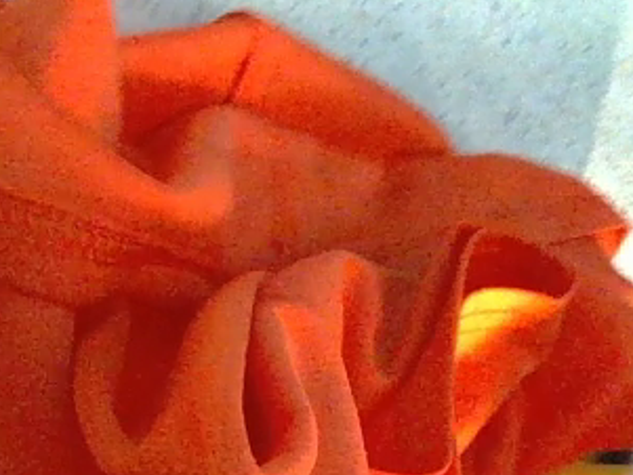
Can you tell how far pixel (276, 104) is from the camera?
I'd estimate 27.1 centimeters.

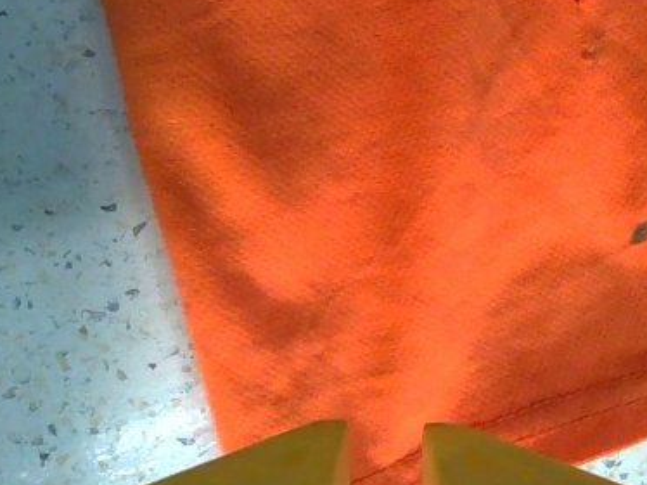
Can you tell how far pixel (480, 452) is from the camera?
I'd estimate 8.0 centimeters.

